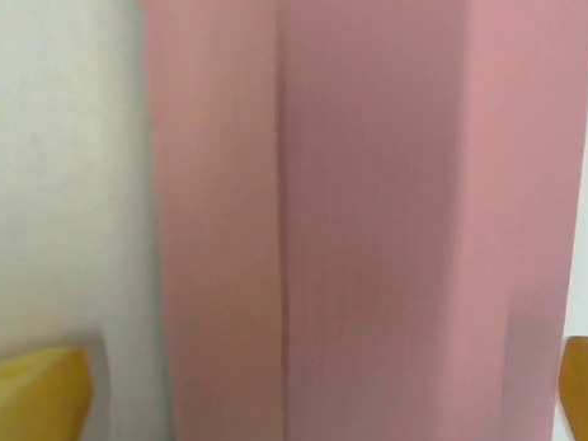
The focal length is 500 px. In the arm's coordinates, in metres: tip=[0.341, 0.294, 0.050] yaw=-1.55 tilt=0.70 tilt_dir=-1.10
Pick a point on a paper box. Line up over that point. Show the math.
Paper box: at (368, 65)
Spot straight below the gripper: (233, 301)
Gap right in the image ≈ 0.001 m
Gap up in the image ≈ 0.054 m
Image right, in the arm's axes = (cos(yaw), sin(yaw)) = (cos(-1.55), sin(-1.55)) = (0.021, -1.000)
Image up, in the arm's axes = (-sin(yaw), cos(yaw)) = (1.000, 0.021)
Move = gap right × image right + gap up × image up = 0.001 × (0.021, -1.000) + 0.054 × (1.000, 0.021) = (0.054, 0.000) m
Goal = tip + move = (0.341, 0.294) + (0.054, 0.000) = (0.395, 0.294) m
Length of the move = √(0.054² + 0.000²) = 0.054 m
Already lined up (within 0.02 m)? 0.054 ≥ 0.02, so no
